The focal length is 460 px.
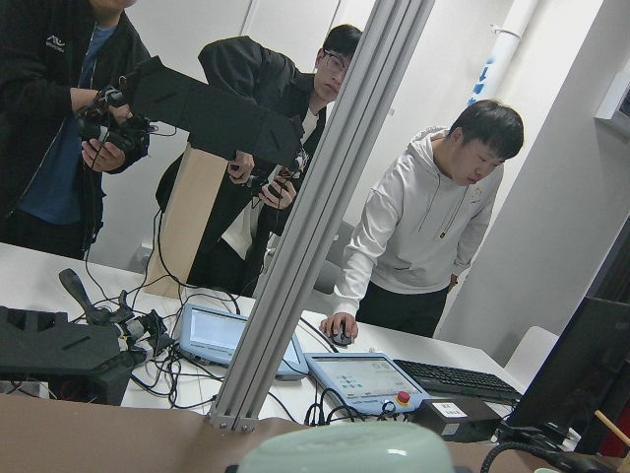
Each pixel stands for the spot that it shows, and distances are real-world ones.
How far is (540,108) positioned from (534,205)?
473 millimetres

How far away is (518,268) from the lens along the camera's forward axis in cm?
243.9

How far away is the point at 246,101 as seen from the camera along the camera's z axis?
1.08 meters

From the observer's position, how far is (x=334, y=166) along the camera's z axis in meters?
0.57

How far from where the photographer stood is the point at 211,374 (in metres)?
0.95

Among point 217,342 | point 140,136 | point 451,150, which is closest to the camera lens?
point 217,342

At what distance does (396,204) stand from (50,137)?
1046 millimetres

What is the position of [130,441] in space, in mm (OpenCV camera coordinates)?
(-230, 252, 568)

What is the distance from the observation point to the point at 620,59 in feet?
7.16

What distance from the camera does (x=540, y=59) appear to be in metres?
2.24

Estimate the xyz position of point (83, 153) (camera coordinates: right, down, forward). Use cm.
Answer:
(-61.0, -22.6, 120.2)

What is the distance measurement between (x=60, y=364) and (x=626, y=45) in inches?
103.56

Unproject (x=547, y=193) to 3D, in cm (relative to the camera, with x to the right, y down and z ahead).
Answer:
(117.9, -23.1, 232.4)

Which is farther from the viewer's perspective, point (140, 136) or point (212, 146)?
point (140, 136)

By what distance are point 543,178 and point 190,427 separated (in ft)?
7.16

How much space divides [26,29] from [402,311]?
151.5cm

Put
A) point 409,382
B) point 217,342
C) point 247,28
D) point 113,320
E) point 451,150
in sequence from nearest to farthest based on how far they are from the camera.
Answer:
point 113,320, point 217,342, point 409,382, point 451,150, point 247,28

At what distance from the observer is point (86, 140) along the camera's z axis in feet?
3.89

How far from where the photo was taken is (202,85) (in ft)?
3.38

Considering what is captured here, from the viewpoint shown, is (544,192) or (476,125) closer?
(476,125)

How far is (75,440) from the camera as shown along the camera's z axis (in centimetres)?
53.7

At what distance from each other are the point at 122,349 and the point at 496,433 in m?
0.92

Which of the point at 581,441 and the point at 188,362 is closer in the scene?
the point at 188,362
